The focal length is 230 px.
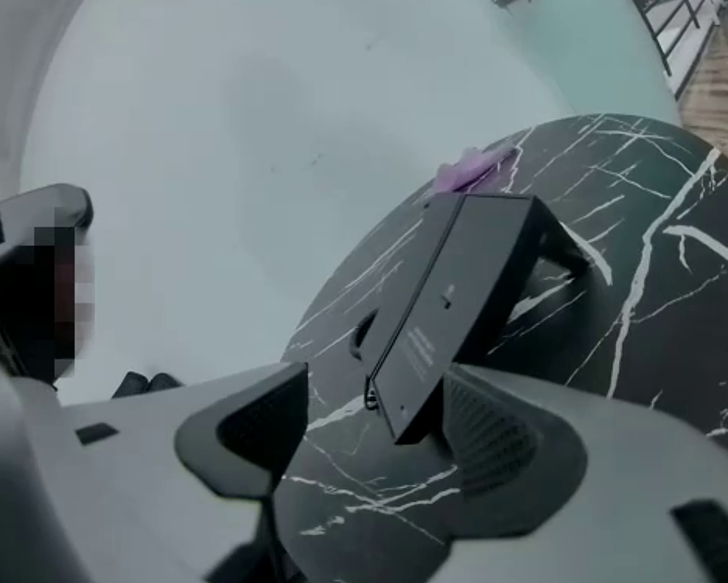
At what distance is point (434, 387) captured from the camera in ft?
0.481

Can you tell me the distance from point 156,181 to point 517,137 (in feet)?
3.615

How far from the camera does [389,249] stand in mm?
492

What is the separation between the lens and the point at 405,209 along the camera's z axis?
2.000 feet

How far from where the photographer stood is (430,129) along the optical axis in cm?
58.8

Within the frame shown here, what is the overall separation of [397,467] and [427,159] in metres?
0.734

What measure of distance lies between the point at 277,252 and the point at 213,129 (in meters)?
0.461

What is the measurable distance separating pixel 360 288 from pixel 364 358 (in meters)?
0.250

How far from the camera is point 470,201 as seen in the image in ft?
0.514

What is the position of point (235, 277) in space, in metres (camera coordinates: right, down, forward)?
(-0.481, -0.041, 0.823)

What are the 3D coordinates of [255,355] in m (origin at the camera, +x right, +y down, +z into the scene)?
(-0.488, 0.300, 1.025)

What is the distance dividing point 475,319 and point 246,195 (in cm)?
77.7

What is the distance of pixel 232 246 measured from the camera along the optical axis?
2.494 ft

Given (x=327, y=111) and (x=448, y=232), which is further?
(x=327, y=111)

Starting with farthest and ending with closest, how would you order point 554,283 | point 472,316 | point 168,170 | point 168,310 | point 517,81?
point 168,310
point 168,170
point 517,81
point 554,283
point 472,316

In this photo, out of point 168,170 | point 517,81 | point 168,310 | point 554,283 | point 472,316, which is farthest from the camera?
point 168,310

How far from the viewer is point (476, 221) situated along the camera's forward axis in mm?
145

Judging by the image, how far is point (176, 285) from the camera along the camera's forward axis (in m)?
0.836

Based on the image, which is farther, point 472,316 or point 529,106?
point 529,106

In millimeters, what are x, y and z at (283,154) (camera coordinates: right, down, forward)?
(-248, -409, 616)

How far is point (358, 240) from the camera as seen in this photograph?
2.491 feet

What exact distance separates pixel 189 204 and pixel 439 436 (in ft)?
3.050

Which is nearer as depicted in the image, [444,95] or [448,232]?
[448,232]
